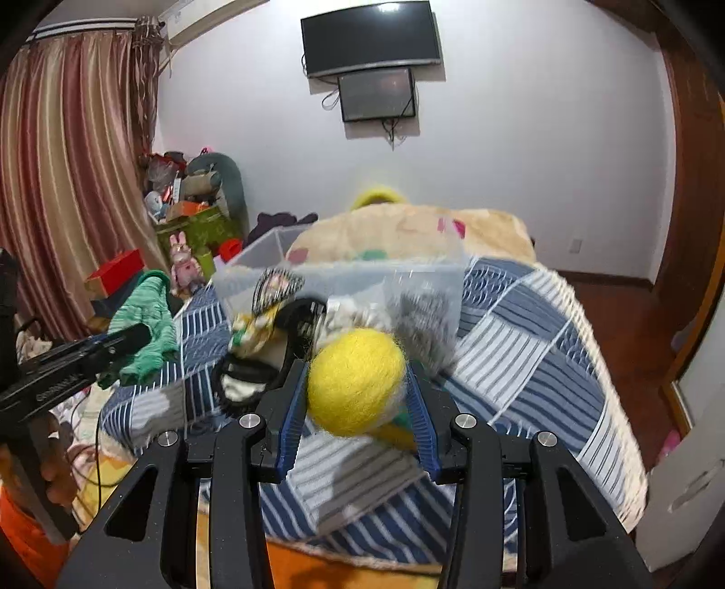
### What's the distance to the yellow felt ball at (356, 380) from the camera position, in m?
0.104

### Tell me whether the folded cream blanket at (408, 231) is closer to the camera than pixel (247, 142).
yes

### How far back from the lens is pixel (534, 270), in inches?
11.8

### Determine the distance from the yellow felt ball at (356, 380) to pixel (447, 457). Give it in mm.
47

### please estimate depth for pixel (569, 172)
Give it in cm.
112.6

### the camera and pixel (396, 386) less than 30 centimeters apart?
yes

